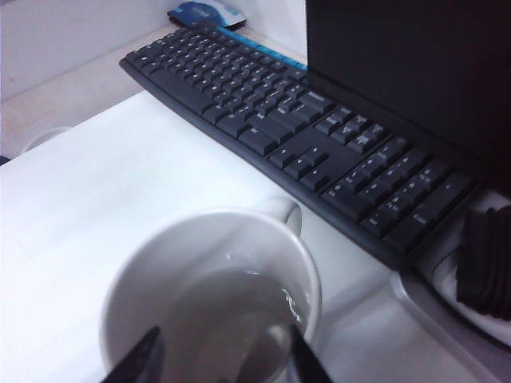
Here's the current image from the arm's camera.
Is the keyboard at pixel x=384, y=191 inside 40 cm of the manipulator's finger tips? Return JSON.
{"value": true}
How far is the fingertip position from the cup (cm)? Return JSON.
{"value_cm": 8}
